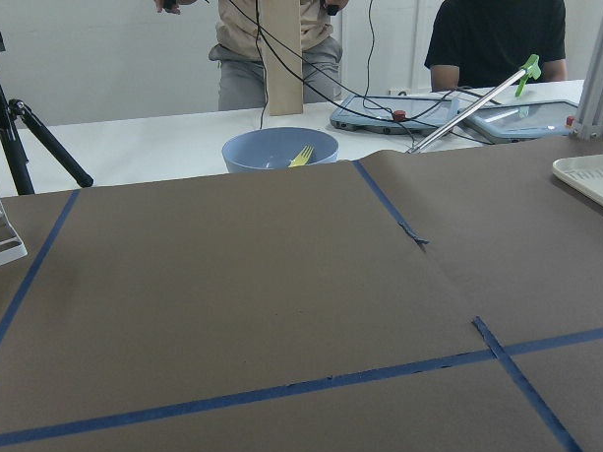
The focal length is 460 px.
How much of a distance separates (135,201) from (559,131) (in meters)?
0.86

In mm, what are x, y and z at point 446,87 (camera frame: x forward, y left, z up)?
(1571, -495, 475)

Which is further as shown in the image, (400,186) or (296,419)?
(400,186)

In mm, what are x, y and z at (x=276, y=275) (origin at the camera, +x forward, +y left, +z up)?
(449, 24, -48)

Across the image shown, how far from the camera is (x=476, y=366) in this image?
342 millimetres

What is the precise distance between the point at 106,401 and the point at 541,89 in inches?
56.93

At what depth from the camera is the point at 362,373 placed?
0.34 metres

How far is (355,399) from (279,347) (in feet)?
0.25

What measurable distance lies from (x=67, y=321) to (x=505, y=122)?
98.0cm

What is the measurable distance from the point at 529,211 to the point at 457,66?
3.862 feet

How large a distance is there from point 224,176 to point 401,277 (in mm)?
320

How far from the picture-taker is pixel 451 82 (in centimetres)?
156.1

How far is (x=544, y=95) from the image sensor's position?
1.31m

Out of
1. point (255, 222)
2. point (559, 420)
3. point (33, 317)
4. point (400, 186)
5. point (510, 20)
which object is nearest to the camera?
point (559, 420)

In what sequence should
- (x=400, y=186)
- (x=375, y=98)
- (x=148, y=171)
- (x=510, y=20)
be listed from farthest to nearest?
1. (x=510, y=20)
2. (x=375, y=98)
3. (x=148, y=171)
4. (x=400, y=186)

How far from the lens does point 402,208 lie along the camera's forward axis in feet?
1.83

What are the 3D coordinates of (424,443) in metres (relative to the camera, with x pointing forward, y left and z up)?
(0.290, -0.078, -0.139)

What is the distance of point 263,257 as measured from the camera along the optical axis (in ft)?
1.56

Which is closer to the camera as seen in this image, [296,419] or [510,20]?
[296,419]

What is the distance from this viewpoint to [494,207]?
0.55 m

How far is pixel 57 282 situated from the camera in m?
0.45

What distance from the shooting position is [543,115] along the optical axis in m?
1.08

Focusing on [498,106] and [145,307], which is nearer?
[145,307]
